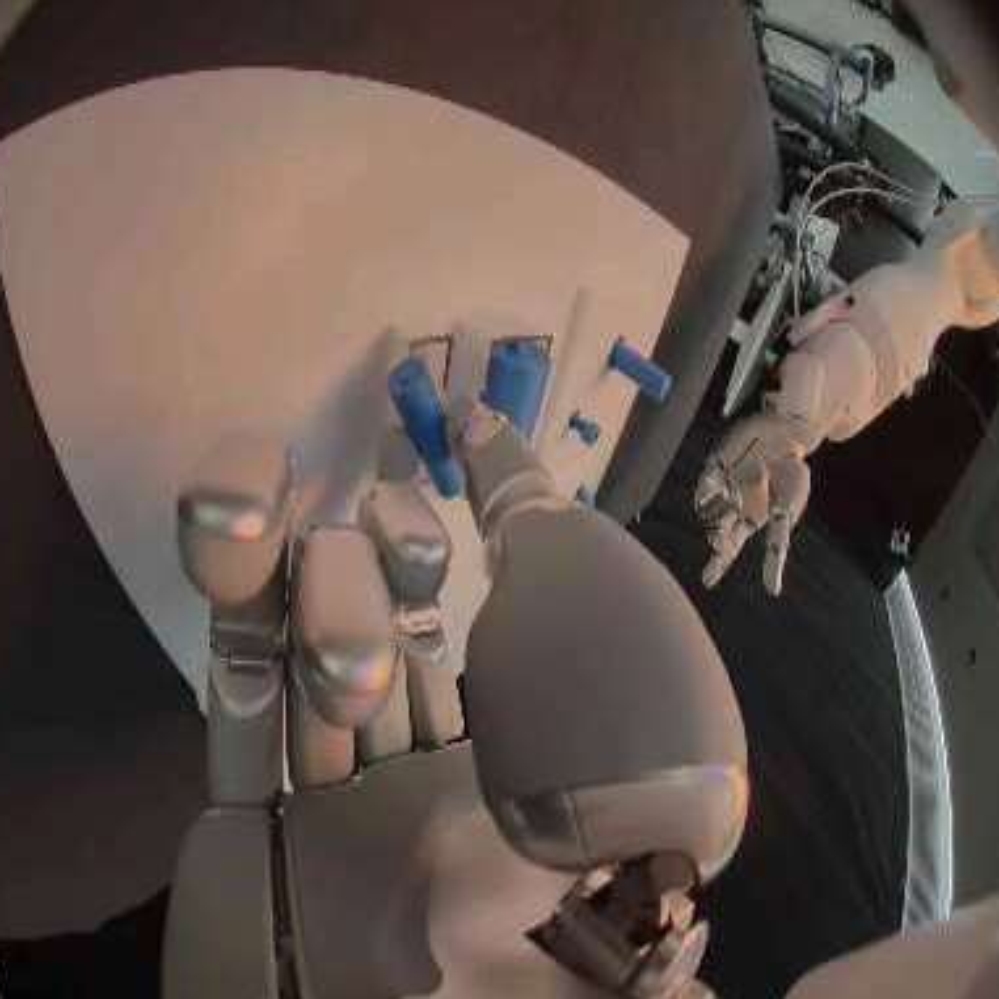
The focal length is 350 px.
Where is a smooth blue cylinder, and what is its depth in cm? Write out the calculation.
Pixel: (627, 360)
Edge pixels: (614, 348), (667, 392)
Size in the image = √((667 - 614)² + (392 - 348)²) = 69 px
Physical size ≈ 4.3 cm
Depth = focal length · physical size / size in the image = 350 · 4.3 / 69 = 21.8 cm
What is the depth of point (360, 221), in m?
0.089
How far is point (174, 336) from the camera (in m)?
0.070
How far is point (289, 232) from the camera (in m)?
0.078
